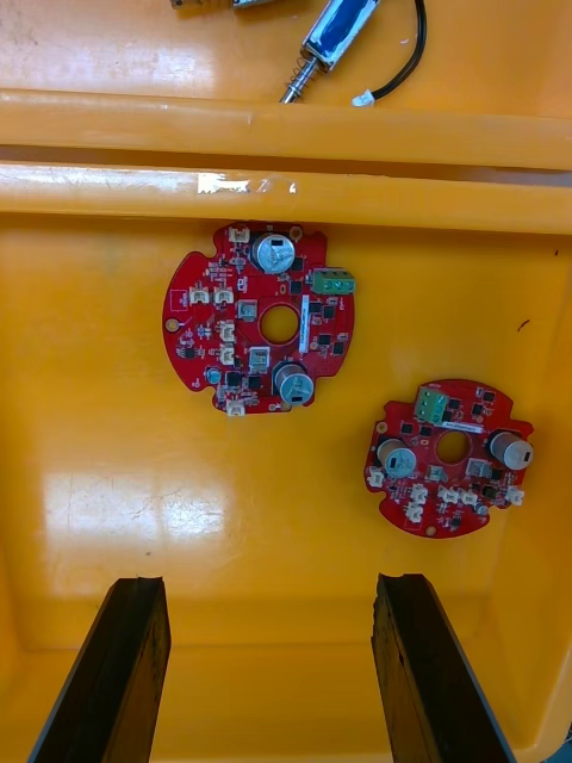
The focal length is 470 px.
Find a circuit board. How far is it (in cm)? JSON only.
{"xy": [408, 457], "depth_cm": 23.2}
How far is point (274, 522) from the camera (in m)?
0.272
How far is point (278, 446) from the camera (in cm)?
25.4
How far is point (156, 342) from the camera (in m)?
0.230
